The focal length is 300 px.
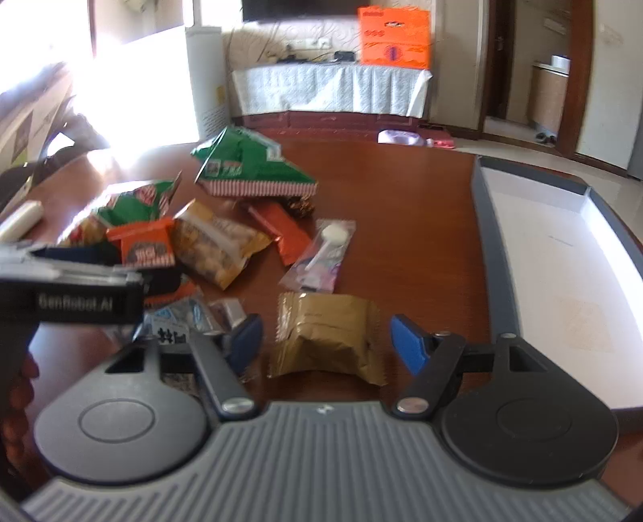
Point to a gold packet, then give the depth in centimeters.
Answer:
(325, 333), 15.2 centimeters

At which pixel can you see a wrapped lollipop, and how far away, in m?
[321,252], 0.238 m

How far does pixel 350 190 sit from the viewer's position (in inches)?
13.47

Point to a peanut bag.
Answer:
(217, 249)

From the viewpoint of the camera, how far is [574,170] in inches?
68.64

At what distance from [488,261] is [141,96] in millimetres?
2329

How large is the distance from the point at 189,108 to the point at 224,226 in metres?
1.92

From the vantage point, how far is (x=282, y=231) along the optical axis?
25.8cm

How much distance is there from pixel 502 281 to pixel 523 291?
0.05 metres

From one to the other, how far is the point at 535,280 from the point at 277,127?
6.711 ft

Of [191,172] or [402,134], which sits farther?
[402,134]

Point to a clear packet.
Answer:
[181, 321]

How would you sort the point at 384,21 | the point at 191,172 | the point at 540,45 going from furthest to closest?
1. the point at 540,45
2. the point at 384,21
3. the point at 191,172

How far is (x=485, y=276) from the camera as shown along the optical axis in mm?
222

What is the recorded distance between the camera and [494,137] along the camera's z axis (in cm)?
216.8

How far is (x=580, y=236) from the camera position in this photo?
0.814 feet

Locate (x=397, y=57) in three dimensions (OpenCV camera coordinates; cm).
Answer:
(44.4, -116.6, 151.1)

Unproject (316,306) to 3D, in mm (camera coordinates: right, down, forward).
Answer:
(-5, 32, 166)

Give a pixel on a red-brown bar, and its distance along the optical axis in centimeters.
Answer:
[285,233], 25.6 centimeters

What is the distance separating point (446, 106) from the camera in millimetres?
1992

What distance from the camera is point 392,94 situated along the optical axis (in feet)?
5.40

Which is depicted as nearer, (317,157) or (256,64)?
(317,157)
